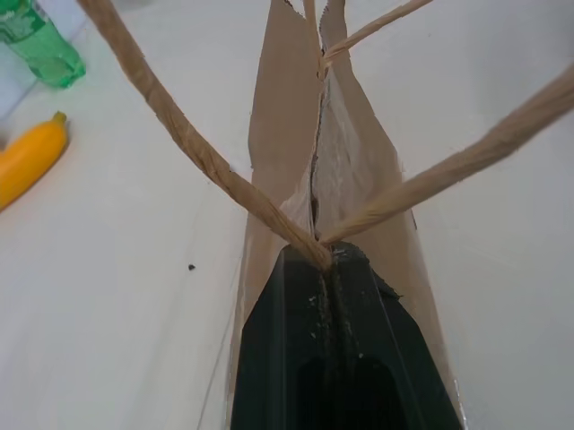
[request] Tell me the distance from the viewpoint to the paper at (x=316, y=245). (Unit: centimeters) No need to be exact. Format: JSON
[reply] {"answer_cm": 8}
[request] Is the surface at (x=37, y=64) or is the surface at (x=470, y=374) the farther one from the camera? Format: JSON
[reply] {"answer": "surface at (x=37, y=64)"}
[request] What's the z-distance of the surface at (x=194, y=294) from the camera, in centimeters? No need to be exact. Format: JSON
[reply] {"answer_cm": 25}
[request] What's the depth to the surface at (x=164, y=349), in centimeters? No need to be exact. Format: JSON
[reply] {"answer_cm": 23}
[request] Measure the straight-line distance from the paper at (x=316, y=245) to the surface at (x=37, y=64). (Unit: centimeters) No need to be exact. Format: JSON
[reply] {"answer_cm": 53}
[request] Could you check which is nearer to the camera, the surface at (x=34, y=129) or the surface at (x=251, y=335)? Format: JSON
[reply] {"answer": "surface at (x=251, y=335)"}
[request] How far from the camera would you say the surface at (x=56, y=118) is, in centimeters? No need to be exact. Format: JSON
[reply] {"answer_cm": 40}
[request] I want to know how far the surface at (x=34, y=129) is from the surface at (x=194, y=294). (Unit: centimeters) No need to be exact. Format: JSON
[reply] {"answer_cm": 29}
